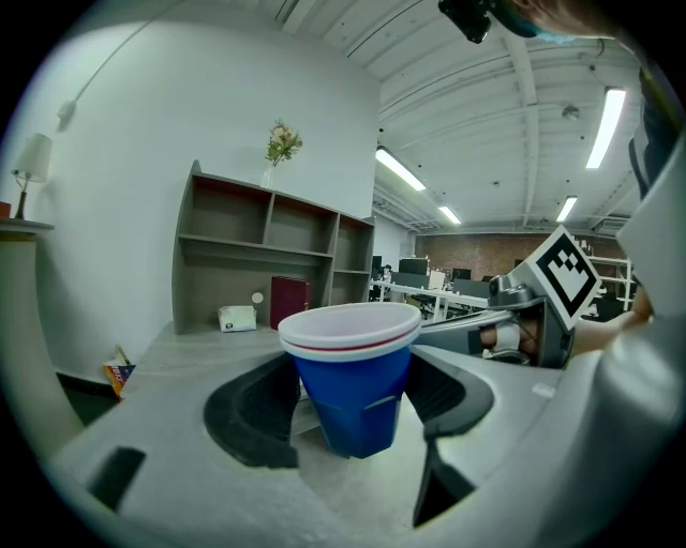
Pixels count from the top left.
the point at 403,191 vs the point at 387,390 nearer: the point at 387,390
the point at 473,143 depth estimate: 151.3cm
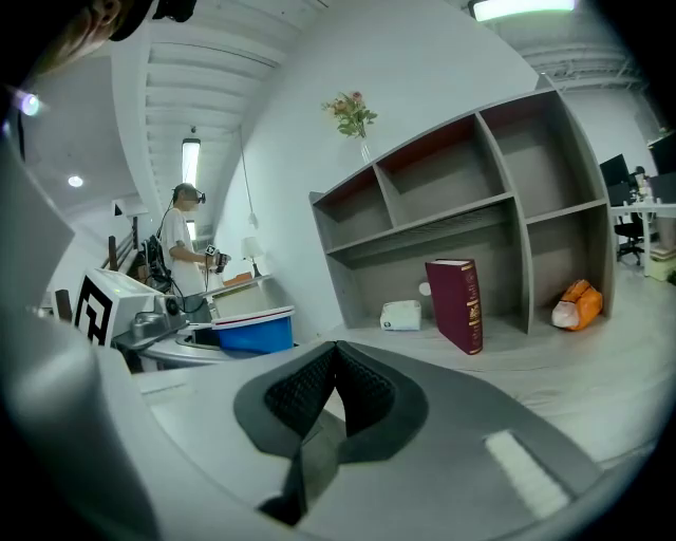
the point at 372,204 vs the point at 255,157 nearer: the point at 372,204
the point at 436,282 depth estimate: 39.3cm
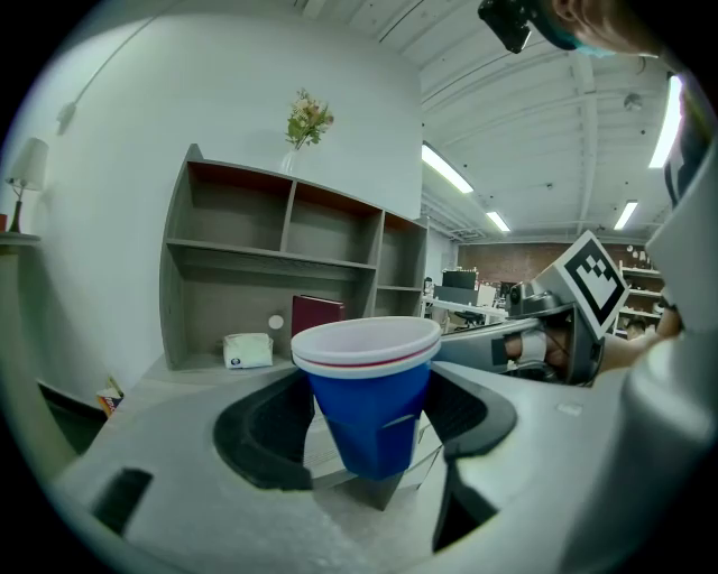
the point at 387,139 vs the point at 480,221 nearer: the point at 387,139
the point at 226,301 depth estimate: 45.5cm
